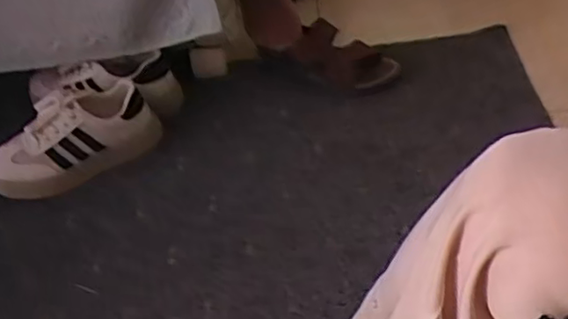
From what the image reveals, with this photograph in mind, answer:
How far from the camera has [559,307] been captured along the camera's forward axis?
311mm

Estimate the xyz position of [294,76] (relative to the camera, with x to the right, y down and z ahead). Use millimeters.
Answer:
(16, -136, 1068)

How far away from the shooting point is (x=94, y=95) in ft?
3.22

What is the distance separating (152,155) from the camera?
1.00 m

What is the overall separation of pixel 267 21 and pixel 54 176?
1.359ft

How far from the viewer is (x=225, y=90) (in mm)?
1080

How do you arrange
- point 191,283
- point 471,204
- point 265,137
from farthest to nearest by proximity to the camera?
point 265,137, point 191,283, point 471,204

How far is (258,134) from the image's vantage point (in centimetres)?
101.6

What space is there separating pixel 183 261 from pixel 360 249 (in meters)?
0.23

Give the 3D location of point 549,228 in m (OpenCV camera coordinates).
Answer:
(0.122, 0.032, 0.301)

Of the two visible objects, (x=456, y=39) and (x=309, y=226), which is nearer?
(x=309, y=226)

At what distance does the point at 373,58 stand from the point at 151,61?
357 millimetres

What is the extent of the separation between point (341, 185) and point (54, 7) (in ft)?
1.56

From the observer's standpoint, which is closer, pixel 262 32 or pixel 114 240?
pixel 114 240

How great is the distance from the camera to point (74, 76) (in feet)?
3.40

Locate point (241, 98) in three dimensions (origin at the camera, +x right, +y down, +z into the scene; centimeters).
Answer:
(-6.9, -9.8, 106.1)

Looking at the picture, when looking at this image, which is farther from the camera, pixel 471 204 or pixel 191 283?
pixel 191 283

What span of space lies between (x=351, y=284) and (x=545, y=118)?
1.433 feet

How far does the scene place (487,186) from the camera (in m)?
0.33

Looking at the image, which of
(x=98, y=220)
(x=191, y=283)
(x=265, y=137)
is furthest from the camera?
(x=265, y=137)

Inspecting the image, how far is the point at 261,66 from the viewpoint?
1098mm

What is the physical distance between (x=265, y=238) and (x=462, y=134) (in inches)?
13.04

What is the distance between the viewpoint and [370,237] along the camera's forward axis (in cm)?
83.7
